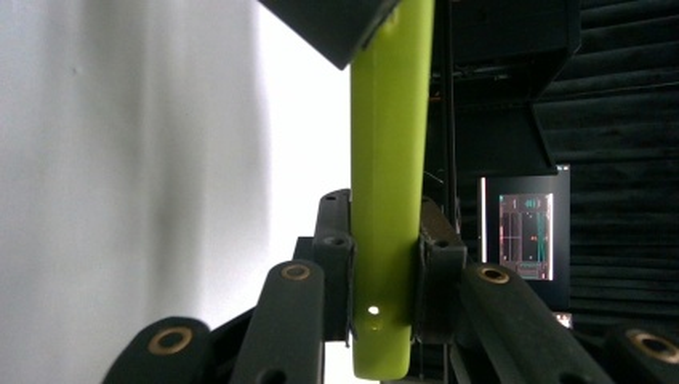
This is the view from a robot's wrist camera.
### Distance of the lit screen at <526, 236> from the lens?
115.1 cm.

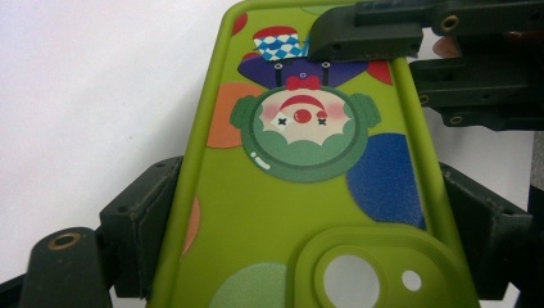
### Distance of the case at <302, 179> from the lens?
7.4 cm.

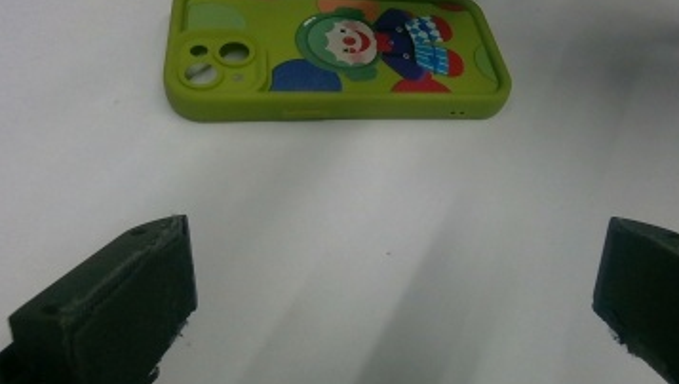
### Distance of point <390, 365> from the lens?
13.0 cm.

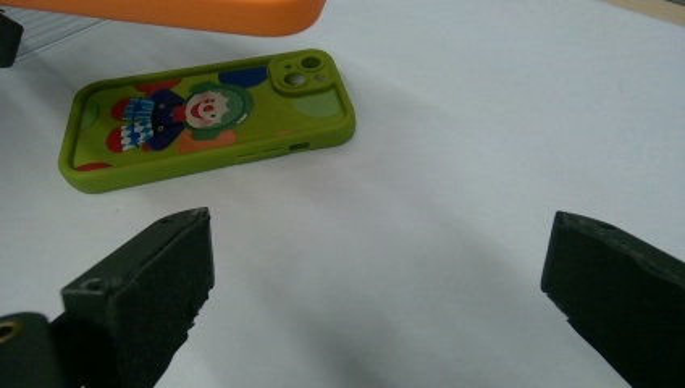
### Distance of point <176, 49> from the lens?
24.8 cm.

